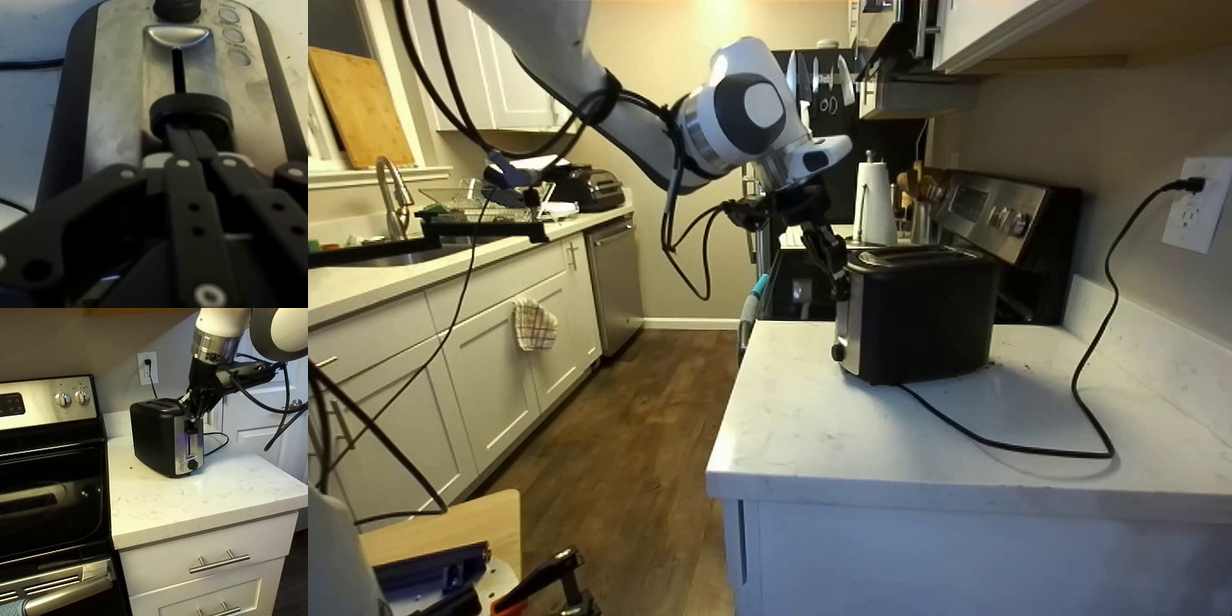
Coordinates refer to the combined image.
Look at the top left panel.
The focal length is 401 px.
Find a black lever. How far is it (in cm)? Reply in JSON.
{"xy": [191, 106], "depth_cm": 17.2}
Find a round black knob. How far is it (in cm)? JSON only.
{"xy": [178, 2], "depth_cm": 23.5}
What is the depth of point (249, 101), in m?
0.20
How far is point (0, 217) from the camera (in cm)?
52.5
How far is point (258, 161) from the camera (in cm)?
17.7
